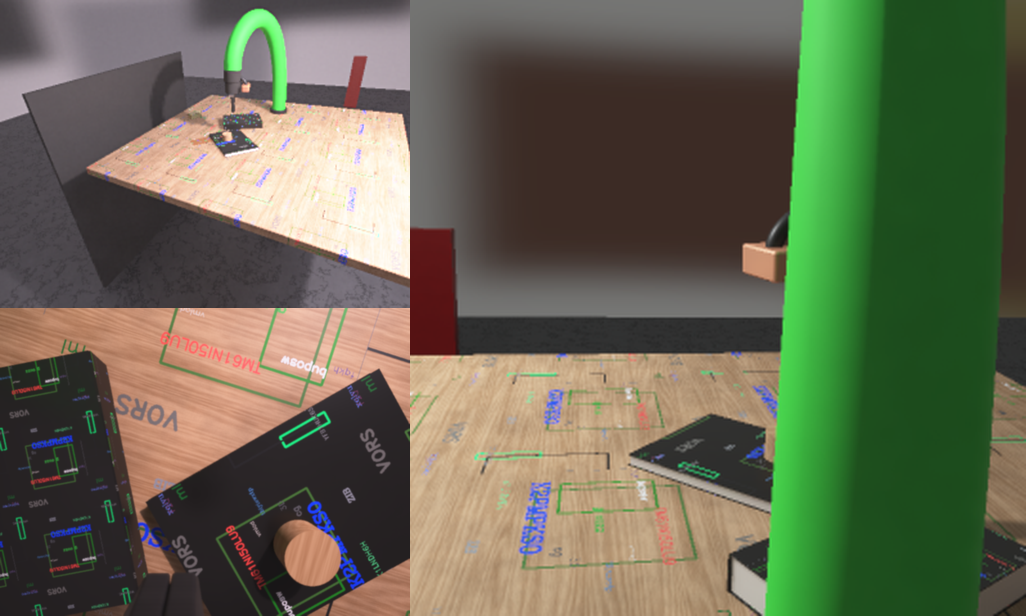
Would you say the book located at (294, 478) sits under 20 inches away from the camera? Answer: yes
i need the depth for the cylinder located at (307, 552)
A rough figure will do. Reply in plain English. Answer: The cylinder located at (307, 552) is at a depth of 6 inches.
I want to know how far the spot at (132, 342) is from the camera. A rough figure will do. Reply in plain English. Answer: The estimated depth of the spot at (132, 342) from the camera is 8 inches.
is the spot at (122, 599) further away than 3 inches from cam Answer: yes
Quick one: depth of the spot at (309, 431)? A rough figure will do. Reply in plain English. Answer: Relative to the camera, the spot at (309, 431) sits at a depth of 7 inches.
How far does the spot at (12, 350) lie from the point of view of this shot? A rough figure will do. Reply in plain English. Answer: The picture puts the spot at (12, 350) at a depth of 8 inches.
How far is the spot at (83, 571) from me, looking through this camera? A rough figure will do. Reply in plain English. Answer: Seen from the camera, the spot at (83, 571) lies at a depth of 7 inches.
